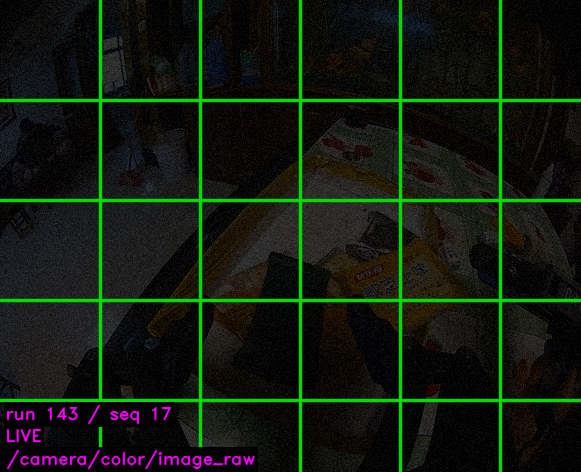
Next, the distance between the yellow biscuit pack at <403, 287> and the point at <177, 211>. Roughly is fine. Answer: ~1555 mm
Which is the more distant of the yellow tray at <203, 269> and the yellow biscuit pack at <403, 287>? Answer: the yellow tray
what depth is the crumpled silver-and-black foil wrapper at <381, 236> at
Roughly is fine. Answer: ~219 mm
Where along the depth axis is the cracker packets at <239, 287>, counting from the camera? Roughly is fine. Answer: ~167 mm
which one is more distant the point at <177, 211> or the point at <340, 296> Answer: the point at <177, 211>
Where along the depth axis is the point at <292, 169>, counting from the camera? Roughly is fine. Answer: ~264 mm
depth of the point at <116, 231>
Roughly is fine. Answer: ~1329 mm
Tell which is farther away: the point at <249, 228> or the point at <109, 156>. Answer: the point at <109, 156>
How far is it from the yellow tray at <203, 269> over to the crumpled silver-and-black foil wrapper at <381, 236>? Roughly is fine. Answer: ~177 mm
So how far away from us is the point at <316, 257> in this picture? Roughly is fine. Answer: ~231 mm
